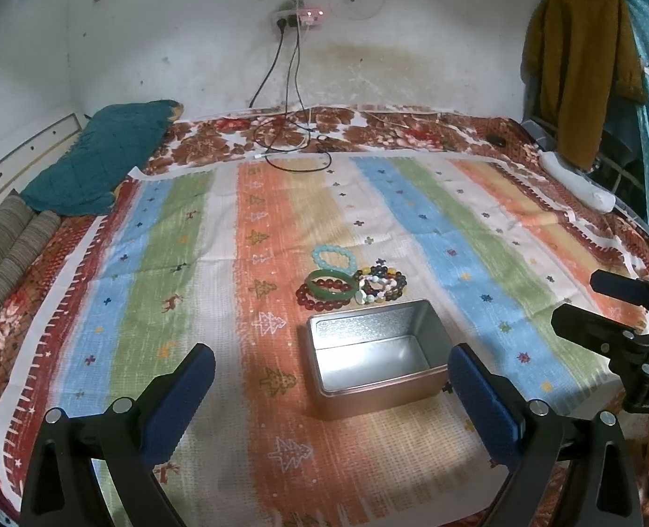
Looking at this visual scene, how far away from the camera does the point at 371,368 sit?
31.2 centimetres

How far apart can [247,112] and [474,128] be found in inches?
37.17

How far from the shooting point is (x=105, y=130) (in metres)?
0.658

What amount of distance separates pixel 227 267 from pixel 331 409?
27.5cm

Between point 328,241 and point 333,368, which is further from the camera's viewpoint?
point 328,241

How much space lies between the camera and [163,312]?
359mm

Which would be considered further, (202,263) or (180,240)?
(180,240)

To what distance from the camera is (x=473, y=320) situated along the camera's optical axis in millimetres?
363

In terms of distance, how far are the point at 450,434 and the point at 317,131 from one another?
92.6cm

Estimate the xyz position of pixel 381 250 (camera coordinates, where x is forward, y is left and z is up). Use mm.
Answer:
(477, -96, 22)

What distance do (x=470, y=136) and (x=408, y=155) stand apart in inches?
15.53

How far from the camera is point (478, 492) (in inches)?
7.10

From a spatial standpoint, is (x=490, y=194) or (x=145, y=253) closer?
(x=145, y=253)

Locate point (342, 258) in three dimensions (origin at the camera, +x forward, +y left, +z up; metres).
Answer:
(0.465, -0.030, 0.009)

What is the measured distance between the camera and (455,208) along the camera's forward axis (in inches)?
23.67

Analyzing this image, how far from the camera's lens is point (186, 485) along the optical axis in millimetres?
190

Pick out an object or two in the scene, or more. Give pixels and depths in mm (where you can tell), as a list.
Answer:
- green bangle (331, 285)
- striped cushion (3, 249)
- pale blue bead bracelet (333, 258)
- floral sheet (373, 129): 941 mm
- empty silver tin box (375, 361): 318 mm
- teal pillow (106, 160): 608 mm

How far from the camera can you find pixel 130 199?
23.78 inches
